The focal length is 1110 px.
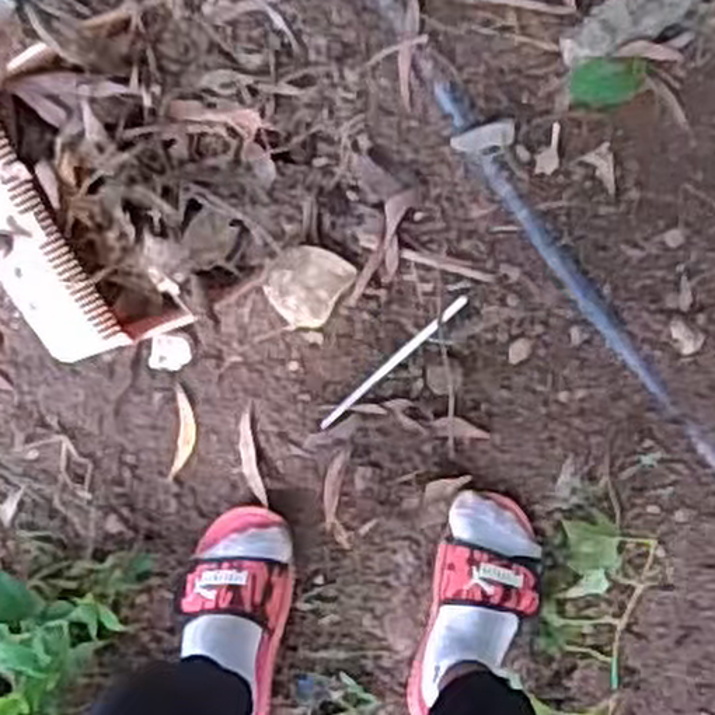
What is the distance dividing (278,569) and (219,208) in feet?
1.175

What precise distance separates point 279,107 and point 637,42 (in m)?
0.353

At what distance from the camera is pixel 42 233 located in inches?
40.33

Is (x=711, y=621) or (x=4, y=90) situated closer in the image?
(x=4, y=90)

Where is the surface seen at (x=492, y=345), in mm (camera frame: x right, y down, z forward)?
(142, -13, 1168)

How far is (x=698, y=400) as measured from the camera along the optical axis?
1.181 metres

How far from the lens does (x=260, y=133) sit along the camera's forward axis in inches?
42.61

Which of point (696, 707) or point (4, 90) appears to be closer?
point (4, 90)

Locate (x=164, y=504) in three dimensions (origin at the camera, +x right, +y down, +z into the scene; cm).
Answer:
(-20.0, 15.3, 117.4)

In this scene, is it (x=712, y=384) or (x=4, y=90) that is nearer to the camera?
(x=4, y=90)

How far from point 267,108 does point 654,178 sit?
0.398 meters

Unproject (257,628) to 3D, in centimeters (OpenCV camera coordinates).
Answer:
(-9.9, 26.8, 109.5)

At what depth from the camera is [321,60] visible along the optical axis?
1.095m

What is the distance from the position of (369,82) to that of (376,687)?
0.633 m

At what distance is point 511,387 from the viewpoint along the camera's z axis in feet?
3.861

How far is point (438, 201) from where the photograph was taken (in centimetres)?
113.7

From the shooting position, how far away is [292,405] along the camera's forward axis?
1.162 metres

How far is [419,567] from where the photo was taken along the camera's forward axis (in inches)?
46.63

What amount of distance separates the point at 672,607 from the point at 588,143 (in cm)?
51.7

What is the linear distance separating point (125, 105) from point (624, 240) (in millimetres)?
509

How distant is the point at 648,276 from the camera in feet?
3.817
